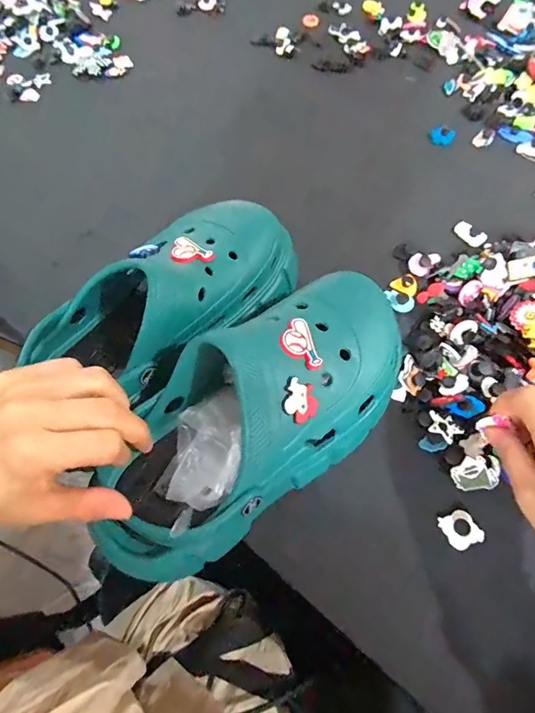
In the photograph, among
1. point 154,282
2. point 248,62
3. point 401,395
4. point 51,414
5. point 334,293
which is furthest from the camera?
point 248,62

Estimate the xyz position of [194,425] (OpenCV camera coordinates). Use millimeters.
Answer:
(-47, 45, 272)

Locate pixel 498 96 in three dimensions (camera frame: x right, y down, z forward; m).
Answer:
(0.275, -0.310, 0.498)

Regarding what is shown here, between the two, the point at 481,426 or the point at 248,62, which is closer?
the point at 481,426

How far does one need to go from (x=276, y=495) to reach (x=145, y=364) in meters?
0.131

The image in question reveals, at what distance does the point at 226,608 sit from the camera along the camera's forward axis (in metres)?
0.418

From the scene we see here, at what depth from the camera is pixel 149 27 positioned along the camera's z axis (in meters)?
0.611

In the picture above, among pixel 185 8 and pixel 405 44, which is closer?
pixel 405 44

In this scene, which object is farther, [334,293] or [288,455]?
[334,293]

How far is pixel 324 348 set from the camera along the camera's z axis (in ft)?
0.932

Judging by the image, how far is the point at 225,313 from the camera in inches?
12.73

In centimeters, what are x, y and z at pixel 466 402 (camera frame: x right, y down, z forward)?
(15.6, 3.6, 33.0)

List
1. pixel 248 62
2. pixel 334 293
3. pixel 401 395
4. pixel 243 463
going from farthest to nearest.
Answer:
pixel 248 62 → pixel 401 395 → pixel 334 293 → pixel 243 463

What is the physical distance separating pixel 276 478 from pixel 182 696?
18.7 centimetres

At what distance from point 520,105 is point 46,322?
0.559m

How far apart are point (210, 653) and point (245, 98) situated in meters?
0.617

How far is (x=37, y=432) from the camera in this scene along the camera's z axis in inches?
8.72

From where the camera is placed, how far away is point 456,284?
15.22 inches

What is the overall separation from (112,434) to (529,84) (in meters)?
0.593

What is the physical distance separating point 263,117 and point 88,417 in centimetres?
44.4

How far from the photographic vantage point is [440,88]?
522 mm

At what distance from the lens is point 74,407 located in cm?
23.5

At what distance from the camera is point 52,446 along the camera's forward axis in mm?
225
